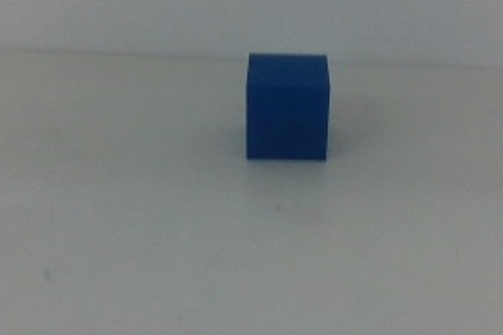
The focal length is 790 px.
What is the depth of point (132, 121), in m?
0.546
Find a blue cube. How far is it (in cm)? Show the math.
Pixel: (290, 78)
Opposite edges: (288, 55), (288, 158)
Span in the image = 158 − 55 = 103 px
Physical span ≈ 6.6 cm
Distance = focal length × physical span / span in the image = 790 × 6.6 / 103 = 50.6 cm
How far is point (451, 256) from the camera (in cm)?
41.3
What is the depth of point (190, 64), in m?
0.637
